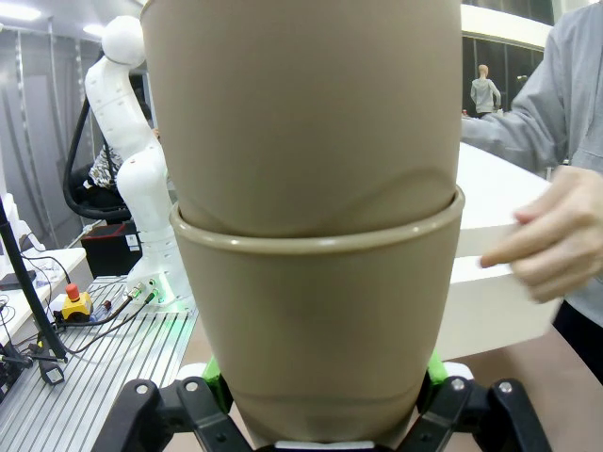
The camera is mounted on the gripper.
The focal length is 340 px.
1. Looking at this photo, what's the depth of the outer tan-brown cup at (x=317, y=330)?
71 millimetres from the camera.
2. What distance separates the point at (x=252, y=328) from the camera?
Looks like 74 millimetres.
3. I need to know: is the point at (x=122, y=351) over 1000 millimetres from the camera? Yes or no?
No.
